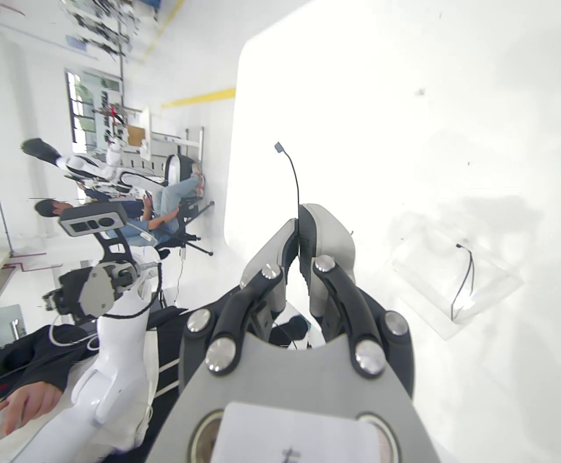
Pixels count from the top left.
What's the depth of the surface at (150, 83) in this frame?

428 cm

From this vantage point, how far off is the surface at (100, 47)?

447 cm

Which one is deeper in the image, the surface at (190, 341) or the surface at (134, 221)?

the surface at (134, 221)

For this image, is the surface at (159, 238) less than 300 cm away from the camera?

yes

How far into the scene is the surface at (524, 174), counting from the camera?

18 cm

In the actual world, the surface at (159, 238) is how far from the surface at (134, 221)?

28 cm

From this vantage point, how far off is the surface at (435, 331)?

24 cm

